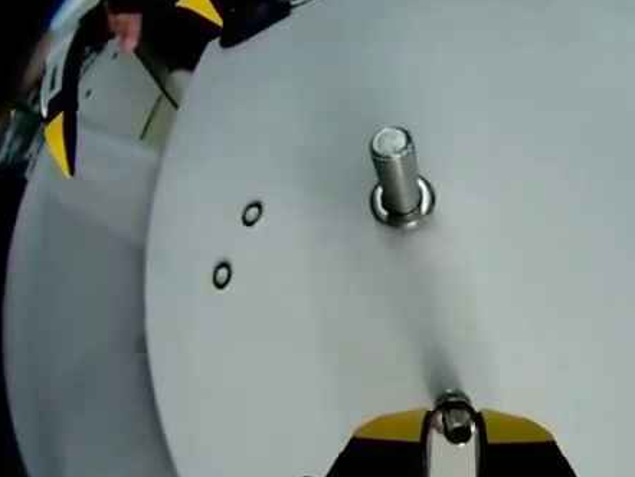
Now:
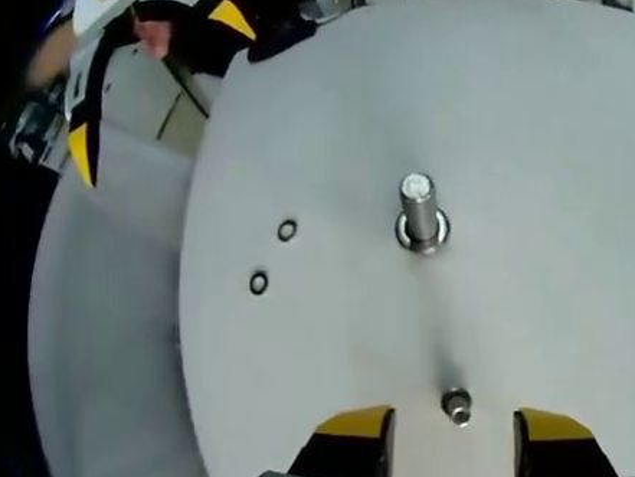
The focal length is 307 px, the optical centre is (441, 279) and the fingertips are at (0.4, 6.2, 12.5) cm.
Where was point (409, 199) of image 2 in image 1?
[383, 157]
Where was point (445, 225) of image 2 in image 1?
[429, 195]
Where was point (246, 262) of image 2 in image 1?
[210, 253]
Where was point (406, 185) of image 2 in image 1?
[378, 140]
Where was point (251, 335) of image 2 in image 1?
[215, 334]
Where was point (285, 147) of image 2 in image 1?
[253, 127]
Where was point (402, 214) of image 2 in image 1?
[378, 184]
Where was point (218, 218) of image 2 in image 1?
[183, 208]
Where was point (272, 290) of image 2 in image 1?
[236, 282]
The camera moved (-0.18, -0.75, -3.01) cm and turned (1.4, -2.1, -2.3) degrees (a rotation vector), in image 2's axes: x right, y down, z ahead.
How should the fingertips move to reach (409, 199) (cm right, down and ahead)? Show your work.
Same point in image 1: (383, 157)
Lens distortion: too large to triangulate
Depth by eye: about 14.9 cm
Right of the camera = (x - centre x) * depth / focal length = (409 - 441) * 14.9 / 307 = -1.6 cm
Down from the camera = (y - centre y) * depth / focal length = (199 - 279) * 14.9 / 307 = -3.9 cm
Offset = (right, down, depth) - fingertips = (-1.6, -3.9, 14.9) - (0.4, 6.2, 12.5) = (-2.0, -10.1, 2.4) cm
Between the fingers? no
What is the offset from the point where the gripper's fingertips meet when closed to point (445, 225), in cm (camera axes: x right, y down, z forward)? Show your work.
Same point in image 1: (429, 195)
Lens distortion: small
Corrected for the turn = (429, 195) rotated by (-1.4, 2.1, 2.3) degrees = (444, 203)
Parallax in y = 203 - 225 = -22 px
Pixels from centre = 203 - 279 = -76 px
Depth = (focal length * move down - pixels from centre * move ahead) / parallax = (307 * (-0.75) - (-76) * (-3.01)) / (-22) = (-230.25 - 228.76) / (-22) = -459.01 / (-22) = 20.9 cm
Right of the camera = (x - centre x) * depth / focal length = (445 - 441) * 20.9 / 307 = 0.3 cm
Down from the camera = (y - centre y) * depth / focal length = (225 - 279) * 20.9 / 307 = -3.7 cm
Offset = (right, down, depth) - fingertips = (0.3, -3.7, 20.9) - (0.4, 6.2, 12.5) = (-0.1, -9.9, 8.4) cm
Between the fingers? no
